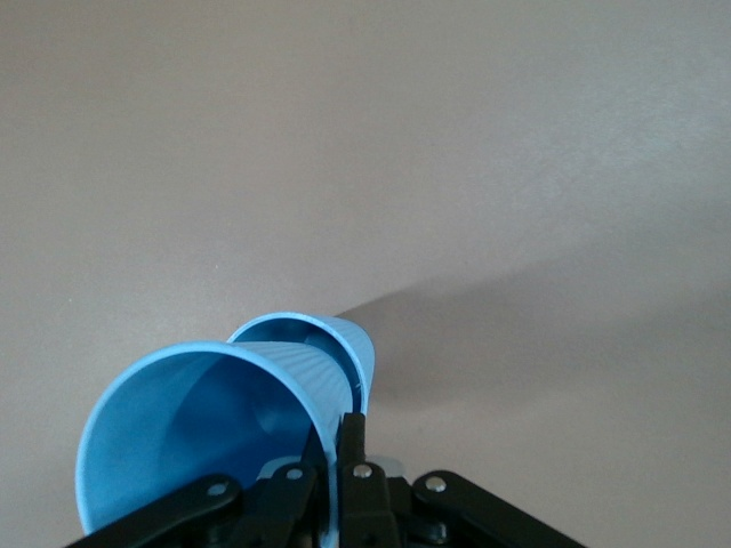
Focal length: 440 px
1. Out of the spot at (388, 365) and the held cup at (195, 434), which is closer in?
The held cup at (195, 434).
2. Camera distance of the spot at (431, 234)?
31.9 centimeters.
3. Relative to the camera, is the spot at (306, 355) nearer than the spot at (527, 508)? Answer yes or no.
Yes.
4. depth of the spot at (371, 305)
32.0 centimeters.
